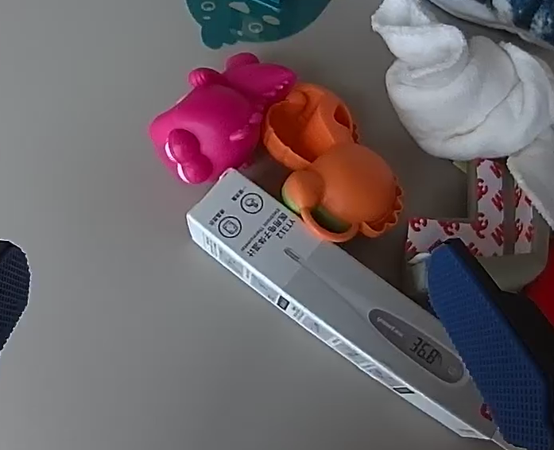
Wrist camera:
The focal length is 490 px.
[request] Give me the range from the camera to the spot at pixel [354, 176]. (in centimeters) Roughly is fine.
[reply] Approximately 18 centimeters.
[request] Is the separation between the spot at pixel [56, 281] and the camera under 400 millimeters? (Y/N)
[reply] Y.
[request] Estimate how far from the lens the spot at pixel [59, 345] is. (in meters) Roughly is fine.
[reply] Approximately 0.17 meters.
